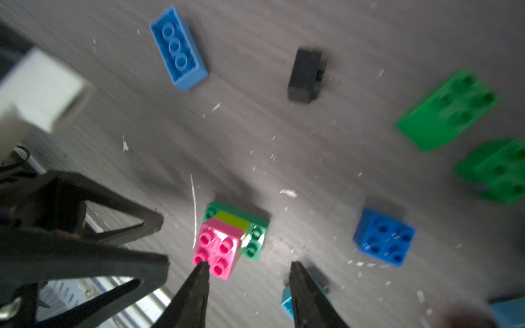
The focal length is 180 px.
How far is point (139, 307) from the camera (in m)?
0.232
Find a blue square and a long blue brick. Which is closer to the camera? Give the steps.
Blue square: at (383, 237), depth ≈ 14.3 cm
Long blue brick: at (177, 48), depth ≈ 18.5 cm
Compare the depths: 14.3 < 18.5
Answer: blue square
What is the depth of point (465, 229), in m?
0.147
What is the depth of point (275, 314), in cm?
18.9
